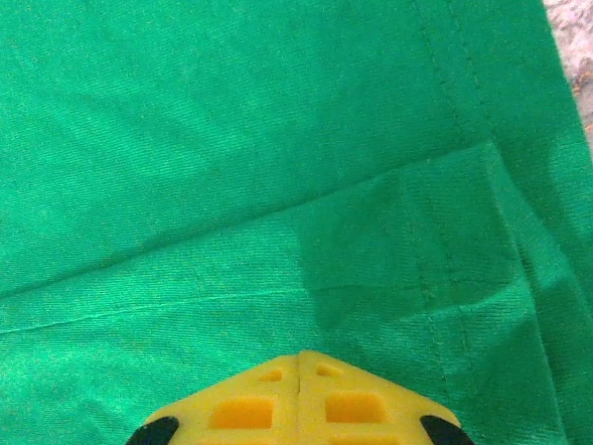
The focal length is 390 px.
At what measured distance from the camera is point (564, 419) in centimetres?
7.9

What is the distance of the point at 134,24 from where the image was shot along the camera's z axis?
106 millimetres

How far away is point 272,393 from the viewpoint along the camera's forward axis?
2.82 inches

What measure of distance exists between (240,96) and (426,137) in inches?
1.81

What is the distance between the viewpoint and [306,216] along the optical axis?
95 mm

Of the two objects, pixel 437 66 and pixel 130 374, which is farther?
pixel 130 374

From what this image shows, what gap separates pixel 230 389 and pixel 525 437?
6.1cm

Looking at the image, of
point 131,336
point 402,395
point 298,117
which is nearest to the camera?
point 402,395

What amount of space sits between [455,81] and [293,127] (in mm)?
36

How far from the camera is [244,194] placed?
10.2cm

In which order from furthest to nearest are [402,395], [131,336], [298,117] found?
[131,336] → [298,117] → [402,395]

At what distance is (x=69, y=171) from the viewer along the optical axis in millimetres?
123

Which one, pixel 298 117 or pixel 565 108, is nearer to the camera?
pixel 565 108

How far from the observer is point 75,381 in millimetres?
137

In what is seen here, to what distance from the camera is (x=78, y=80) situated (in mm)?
116

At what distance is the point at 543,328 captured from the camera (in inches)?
3.10

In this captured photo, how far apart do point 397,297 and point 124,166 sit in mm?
85

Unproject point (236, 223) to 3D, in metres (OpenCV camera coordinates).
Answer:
(-0.016, 0.000, 0.104)

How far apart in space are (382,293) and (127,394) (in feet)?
0.309

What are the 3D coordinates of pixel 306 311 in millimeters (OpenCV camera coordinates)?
(3, 23, 99)

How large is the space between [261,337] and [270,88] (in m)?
0.065

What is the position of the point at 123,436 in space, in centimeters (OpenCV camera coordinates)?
(-5.9, 7.3, 13.2)
